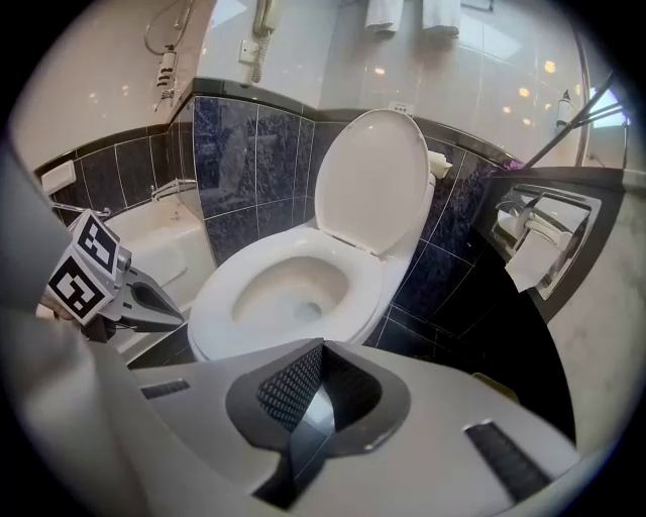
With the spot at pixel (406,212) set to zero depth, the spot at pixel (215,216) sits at ten centimetres.
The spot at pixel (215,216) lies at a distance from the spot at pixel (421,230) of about seventy-six centimetres.
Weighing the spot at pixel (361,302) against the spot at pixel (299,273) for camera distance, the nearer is the spot at pixel (361,302).
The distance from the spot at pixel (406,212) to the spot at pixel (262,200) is fifty-eight centimetres.
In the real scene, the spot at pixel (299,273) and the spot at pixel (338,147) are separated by forty-four centimetres, point to point.
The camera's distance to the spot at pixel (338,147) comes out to forty-three centimetres.
